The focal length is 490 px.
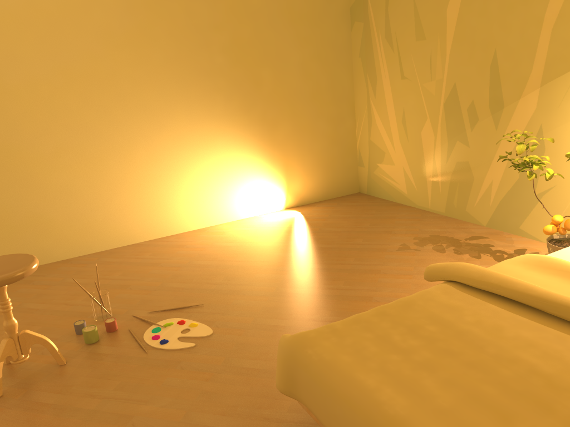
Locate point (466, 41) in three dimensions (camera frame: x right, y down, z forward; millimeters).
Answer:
(1313, -1244, 3577)

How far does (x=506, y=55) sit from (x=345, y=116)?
5.96 ft

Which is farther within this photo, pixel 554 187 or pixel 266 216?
pixel 266 216

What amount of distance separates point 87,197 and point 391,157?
2.67 meters

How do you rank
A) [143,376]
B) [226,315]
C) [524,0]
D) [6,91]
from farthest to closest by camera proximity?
[6,91], [524,0], [226,315], [143,376]

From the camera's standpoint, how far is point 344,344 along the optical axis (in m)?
1.55

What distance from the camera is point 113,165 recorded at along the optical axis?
13.0ft

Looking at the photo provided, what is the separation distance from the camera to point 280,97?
4517 mm

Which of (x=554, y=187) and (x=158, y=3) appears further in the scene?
(x=158, y=3)

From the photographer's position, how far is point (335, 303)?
9.05ft

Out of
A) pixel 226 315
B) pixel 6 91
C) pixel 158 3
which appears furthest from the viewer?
pixel 158 3

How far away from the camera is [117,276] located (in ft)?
11.4

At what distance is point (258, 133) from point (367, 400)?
3451 millimetres

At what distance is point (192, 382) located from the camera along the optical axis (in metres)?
2.16

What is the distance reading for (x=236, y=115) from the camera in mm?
4356

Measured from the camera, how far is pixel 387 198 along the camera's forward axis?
476 cm

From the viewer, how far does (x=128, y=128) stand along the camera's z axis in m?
3.95

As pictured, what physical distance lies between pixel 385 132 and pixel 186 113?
1814 mm

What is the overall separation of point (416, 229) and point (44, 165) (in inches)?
114

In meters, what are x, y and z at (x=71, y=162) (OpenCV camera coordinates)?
(-1.64, -0.39, 3.80)

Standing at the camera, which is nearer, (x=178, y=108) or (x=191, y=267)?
(x=191, y=267)

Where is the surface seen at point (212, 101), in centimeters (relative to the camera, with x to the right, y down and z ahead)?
(-62, -96, 423)

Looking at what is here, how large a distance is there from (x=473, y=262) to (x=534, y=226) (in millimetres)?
612
